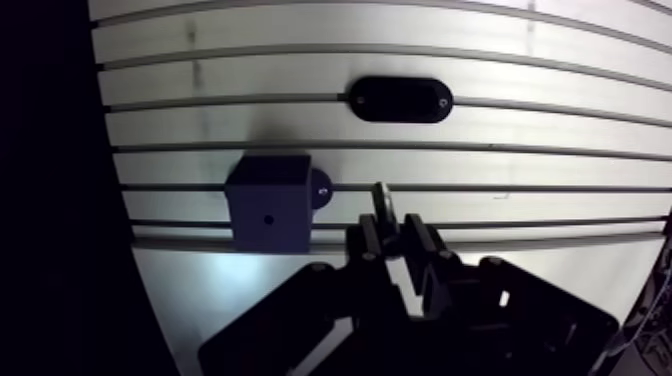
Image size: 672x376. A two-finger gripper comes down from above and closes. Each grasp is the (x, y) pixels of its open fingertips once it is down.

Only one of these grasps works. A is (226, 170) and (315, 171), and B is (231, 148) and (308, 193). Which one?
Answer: A

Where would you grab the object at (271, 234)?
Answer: [[227, 170], [315, 175]]

